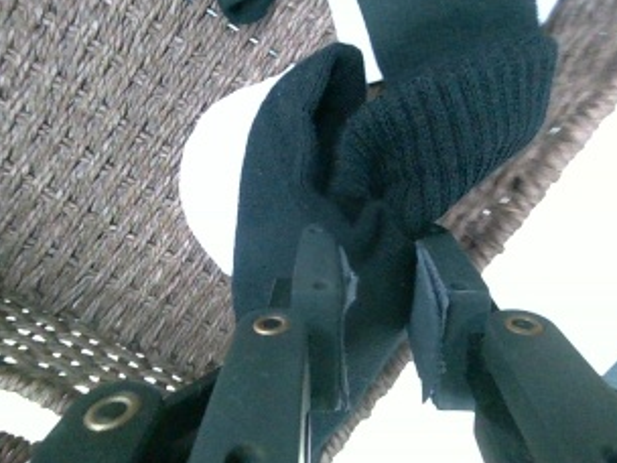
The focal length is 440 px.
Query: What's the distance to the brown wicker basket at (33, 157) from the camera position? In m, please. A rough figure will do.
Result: Around 0.24 metres.
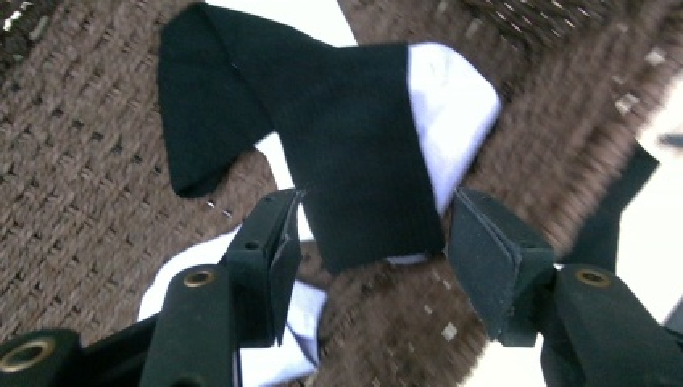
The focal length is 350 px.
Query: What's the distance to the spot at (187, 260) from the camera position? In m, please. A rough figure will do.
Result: Around 0.21 metres.
